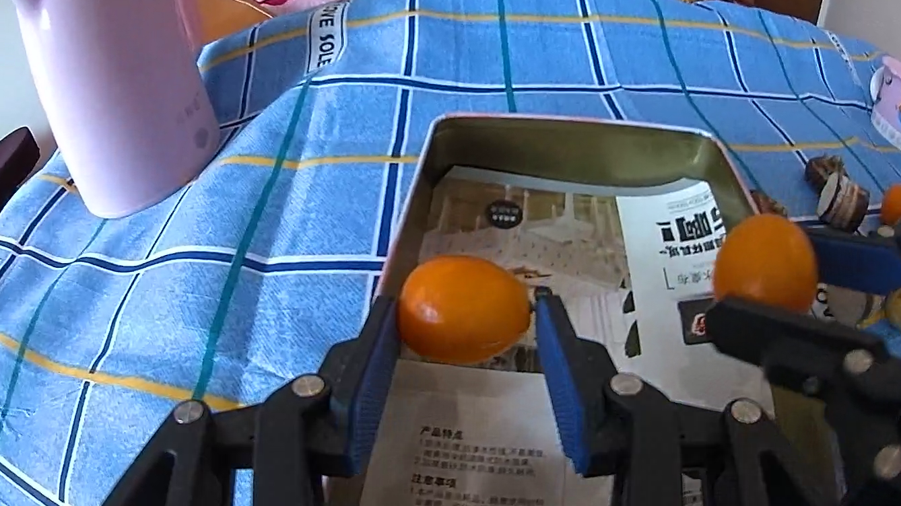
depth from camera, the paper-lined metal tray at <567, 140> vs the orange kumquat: farther
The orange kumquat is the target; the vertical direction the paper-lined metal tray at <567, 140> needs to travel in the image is down.
